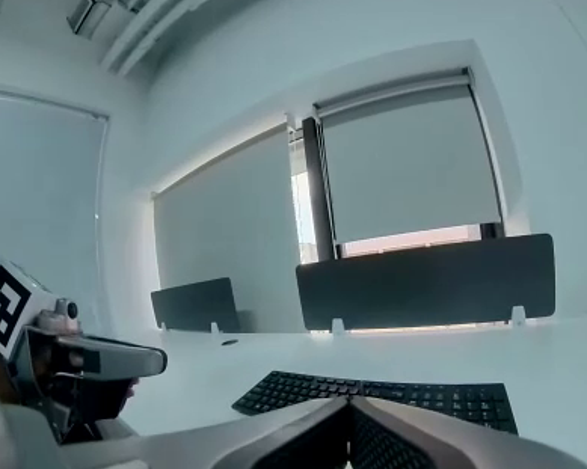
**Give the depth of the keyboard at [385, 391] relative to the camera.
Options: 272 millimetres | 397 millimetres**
272 millimetres

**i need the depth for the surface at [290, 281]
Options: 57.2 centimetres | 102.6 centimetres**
102.6 centimetres

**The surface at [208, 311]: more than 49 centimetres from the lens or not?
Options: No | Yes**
Yes

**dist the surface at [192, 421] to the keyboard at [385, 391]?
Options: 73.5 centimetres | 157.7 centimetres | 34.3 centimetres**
34.3 centimetres

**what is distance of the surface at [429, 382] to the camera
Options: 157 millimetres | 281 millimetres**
281 millimetres

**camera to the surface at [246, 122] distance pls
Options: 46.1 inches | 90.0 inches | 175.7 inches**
46.1 inches

